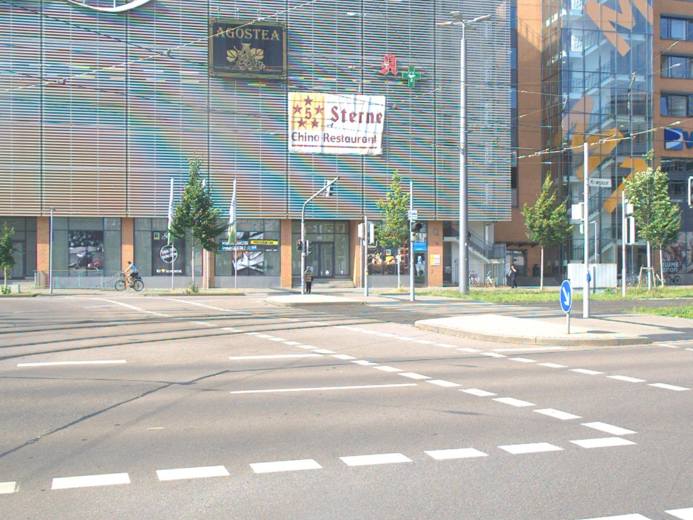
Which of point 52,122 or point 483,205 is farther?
point 483,205

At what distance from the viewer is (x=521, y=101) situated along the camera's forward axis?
62.9 metres

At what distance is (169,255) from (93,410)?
1802 inches

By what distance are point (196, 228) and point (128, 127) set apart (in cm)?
1134

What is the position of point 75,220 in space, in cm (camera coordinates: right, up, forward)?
(-1812, 251, 5113)

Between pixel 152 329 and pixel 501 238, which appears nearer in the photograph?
pixel 152 329

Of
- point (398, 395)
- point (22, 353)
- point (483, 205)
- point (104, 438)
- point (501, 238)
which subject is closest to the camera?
point (104, 438)

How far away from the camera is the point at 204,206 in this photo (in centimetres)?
4430

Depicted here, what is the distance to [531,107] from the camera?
6302 centimetres

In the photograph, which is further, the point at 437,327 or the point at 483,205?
the point at 483,205

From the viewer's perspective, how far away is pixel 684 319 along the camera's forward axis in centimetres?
1852

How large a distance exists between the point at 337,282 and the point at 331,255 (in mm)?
2498

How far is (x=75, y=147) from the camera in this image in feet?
166

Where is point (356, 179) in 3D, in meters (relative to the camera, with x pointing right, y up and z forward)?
(0.73, 5.40, 54.12)

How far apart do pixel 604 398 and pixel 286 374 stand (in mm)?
3966

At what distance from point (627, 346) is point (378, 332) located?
16.1ft

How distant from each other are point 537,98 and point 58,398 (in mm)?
59811

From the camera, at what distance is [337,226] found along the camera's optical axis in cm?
5666

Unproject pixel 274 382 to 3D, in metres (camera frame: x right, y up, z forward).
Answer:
(-0.88, -1.42, 9.27)

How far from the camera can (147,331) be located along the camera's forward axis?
16369 mm

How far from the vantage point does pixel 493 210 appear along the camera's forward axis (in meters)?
56.1

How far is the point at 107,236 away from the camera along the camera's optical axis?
5150 centimetres

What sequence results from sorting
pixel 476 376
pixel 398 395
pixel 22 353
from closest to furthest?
1. pixel 398 395
2. pixel 476 376
3. pixel 22 353
